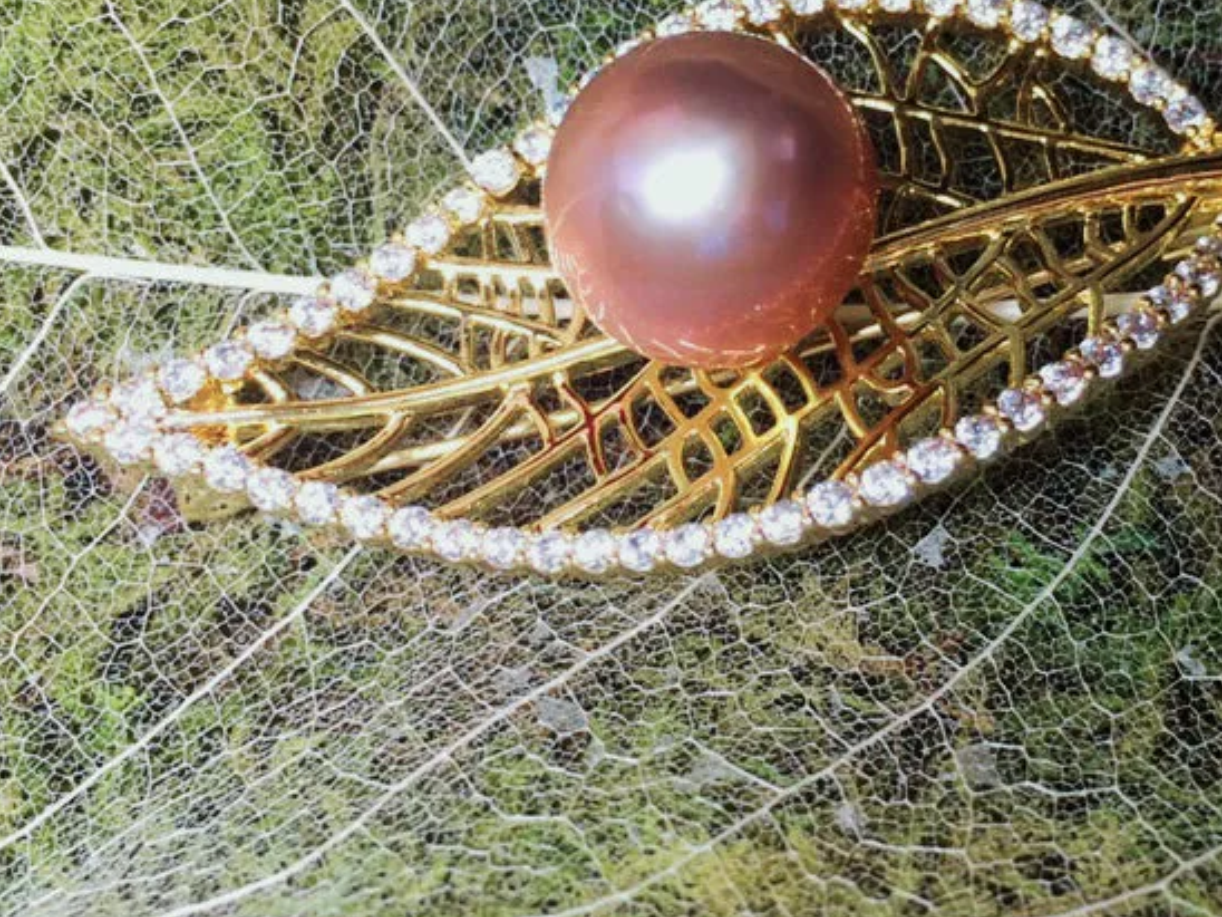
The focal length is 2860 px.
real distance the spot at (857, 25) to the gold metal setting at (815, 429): 1.5 centimetres
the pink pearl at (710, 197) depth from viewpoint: 9.9 centimetres
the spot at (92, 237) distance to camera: 10.8 centimetres
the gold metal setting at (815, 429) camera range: 10.6 centimetres
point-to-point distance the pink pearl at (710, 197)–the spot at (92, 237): 2.5 centimetres
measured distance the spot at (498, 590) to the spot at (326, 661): 0.7 centimetres
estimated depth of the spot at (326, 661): 10.3 centimetres
